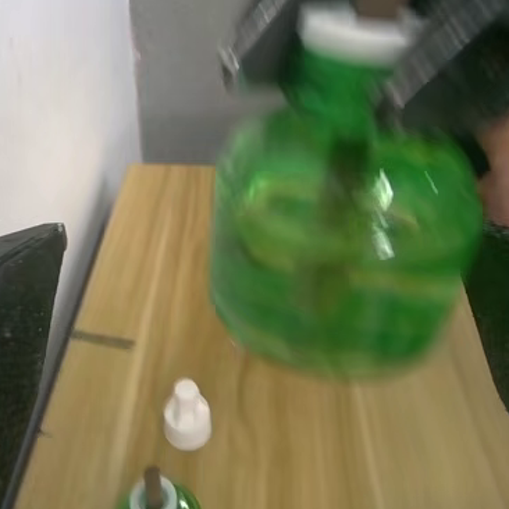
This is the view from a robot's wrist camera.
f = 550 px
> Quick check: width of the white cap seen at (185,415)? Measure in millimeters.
25 mm
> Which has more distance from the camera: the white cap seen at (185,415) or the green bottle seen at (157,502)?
the white cap
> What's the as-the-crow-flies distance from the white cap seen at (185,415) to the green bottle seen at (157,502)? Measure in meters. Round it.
0.06 m
